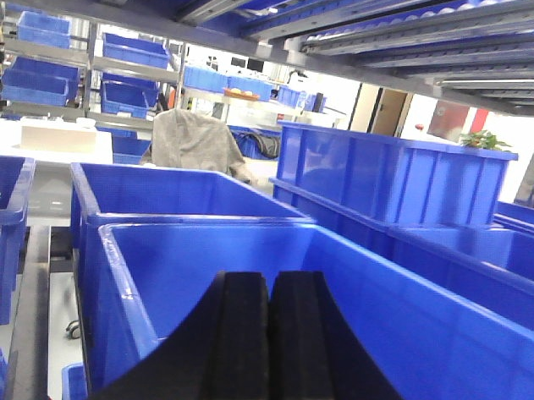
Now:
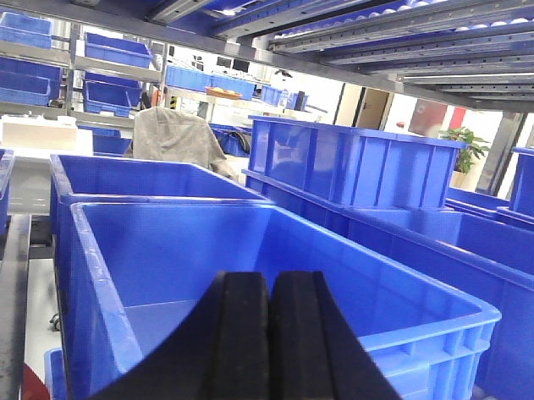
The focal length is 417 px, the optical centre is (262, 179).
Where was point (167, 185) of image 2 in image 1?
[193, 195]
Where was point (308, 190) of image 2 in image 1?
[345, 204]
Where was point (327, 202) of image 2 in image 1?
[369, 219]
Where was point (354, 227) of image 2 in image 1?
[402, 249]
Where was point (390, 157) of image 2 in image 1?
[439, 170]
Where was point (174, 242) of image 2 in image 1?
[208, 265]
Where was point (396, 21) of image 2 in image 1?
[455, 22]
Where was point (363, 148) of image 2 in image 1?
[411, 160]
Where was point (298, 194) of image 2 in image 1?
[334, 208]
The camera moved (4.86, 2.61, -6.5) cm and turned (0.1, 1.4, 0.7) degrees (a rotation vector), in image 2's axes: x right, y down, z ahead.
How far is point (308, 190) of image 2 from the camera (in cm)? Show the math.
Same point in image 1: (345, 204)
Lens distortion: small
With the camera's turn undone = (345, 204) rotated by (-0.1, -1.4, -0.7) degrees = (335, 204)
Parallax in x = 335 − 308 = 27 px
Pixels from centre = 335 − 262 = 73 px
Depth = (focal length × move right − pixels from centre × move ahead) / parallax = (417 × 4.86 − 73 × (-6.5)) / 27 = (2026.62 − (-474.5)) / 27 = 2501.12 / 27 = 92.6 cm
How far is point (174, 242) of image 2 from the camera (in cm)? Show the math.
Same point in image 1: (208, 265)
Lens distortion: small
With the camera's turn undone = (208, 265) rotated by (-0.1, -1.4, -0.7) degrees = (199, 267)
Parallax in x = 199 − 174 = 25 px
Pixels from centre = 199 − 262 = -63 px
Depth = (focal length × move right − pixels from centre × move ahead) / parallax = (417 × 4.86 − (-63) × (-6.5)) / 25 = (2026.62 − 409.5) / 25 = 1617.12 / 25 = 64.7 cm
